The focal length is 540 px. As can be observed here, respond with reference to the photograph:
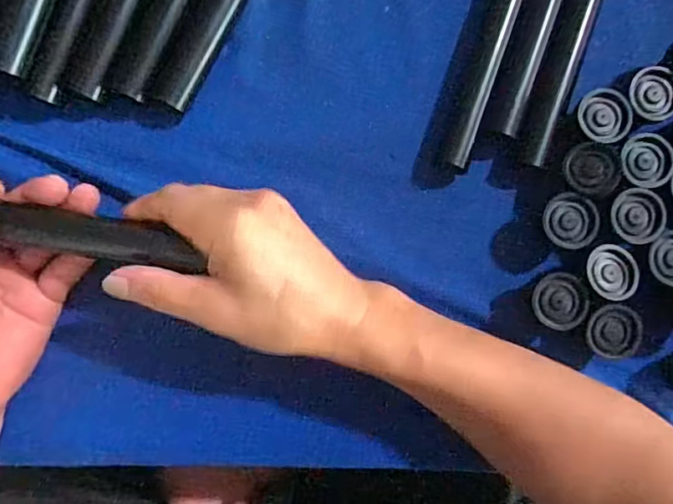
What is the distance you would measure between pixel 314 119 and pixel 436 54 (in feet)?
0.316

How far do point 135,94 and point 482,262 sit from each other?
0.253m

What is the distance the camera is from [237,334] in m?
0.289

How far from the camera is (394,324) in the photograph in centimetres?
30.0

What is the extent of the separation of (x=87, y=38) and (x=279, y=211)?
0.184 metres

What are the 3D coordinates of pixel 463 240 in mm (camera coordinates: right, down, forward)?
(87, -8, 359)

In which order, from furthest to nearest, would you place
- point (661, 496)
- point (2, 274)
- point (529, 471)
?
point (2, 274), point (529, 471), point (661, 496)

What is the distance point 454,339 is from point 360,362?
0.057 m

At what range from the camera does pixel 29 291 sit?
0.343 meters

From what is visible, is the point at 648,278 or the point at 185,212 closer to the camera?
the point at 185,212

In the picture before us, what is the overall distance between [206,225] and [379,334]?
0.108 meters

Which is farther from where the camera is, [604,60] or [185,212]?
[604,60]

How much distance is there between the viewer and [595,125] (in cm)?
33.1

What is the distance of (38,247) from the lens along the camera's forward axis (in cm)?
33.7

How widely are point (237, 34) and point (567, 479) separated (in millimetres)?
345

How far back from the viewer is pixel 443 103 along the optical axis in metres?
0.361

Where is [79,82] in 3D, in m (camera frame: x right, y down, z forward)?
(-0.164, -0.109, 0.360)

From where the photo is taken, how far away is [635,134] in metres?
0.327

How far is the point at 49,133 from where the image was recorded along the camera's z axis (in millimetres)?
363

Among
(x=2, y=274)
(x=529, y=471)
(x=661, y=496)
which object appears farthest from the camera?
(x=2, y=274)

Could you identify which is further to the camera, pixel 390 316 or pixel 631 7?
pixel 631 7

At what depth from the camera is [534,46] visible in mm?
346

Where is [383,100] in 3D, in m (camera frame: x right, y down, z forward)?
(0.033, -0.106, 0.371)
